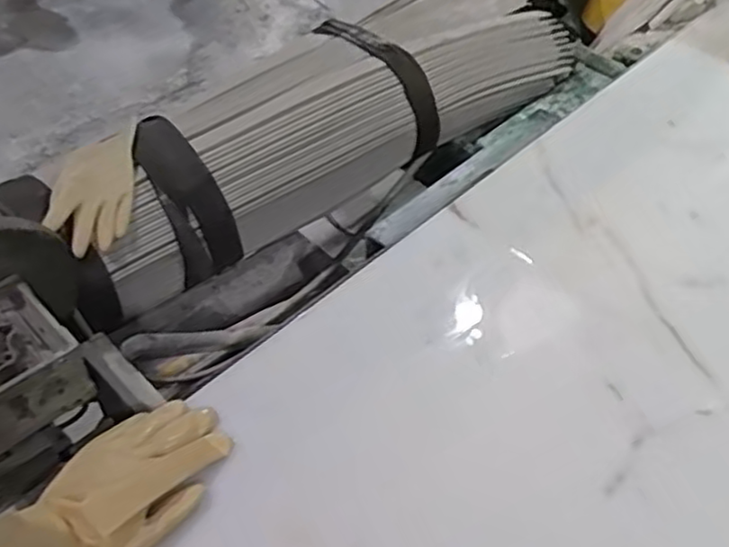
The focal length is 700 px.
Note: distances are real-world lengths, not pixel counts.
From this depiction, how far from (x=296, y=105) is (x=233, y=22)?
4.936 ft

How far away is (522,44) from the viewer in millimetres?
1175

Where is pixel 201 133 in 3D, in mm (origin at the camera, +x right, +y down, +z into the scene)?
(-238, -204, 1019)

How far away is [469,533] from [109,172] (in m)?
0.673

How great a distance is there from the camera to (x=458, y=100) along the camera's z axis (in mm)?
1113

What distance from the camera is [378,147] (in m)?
1.066

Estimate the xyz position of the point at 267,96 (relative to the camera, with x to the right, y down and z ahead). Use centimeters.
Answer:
(-14.7, -26.8, 106.0)

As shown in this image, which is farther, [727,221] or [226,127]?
[226,127]

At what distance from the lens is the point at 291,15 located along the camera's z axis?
244.4 cm

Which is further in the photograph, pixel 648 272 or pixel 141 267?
pixel 141 267

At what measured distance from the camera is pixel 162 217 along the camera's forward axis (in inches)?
37.09

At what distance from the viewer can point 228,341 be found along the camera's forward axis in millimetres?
878

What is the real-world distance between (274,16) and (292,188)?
1.575 m

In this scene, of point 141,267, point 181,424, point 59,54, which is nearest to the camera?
point 181,424

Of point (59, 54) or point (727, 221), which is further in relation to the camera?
point (59, 54)

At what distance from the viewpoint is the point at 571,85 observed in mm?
1191

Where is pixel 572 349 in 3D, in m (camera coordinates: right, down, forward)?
(0.226, 0.082, 0.757)

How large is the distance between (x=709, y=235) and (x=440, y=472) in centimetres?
48.6

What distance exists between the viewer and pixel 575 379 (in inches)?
28.83

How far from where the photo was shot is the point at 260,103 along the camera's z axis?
1.054m

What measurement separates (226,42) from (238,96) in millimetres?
1397

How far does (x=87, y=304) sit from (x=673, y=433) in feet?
2.393

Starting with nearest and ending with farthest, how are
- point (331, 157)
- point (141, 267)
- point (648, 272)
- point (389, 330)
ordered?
point (389, 330)
point (648, 272)
point (141, 267)
point (331, 157)
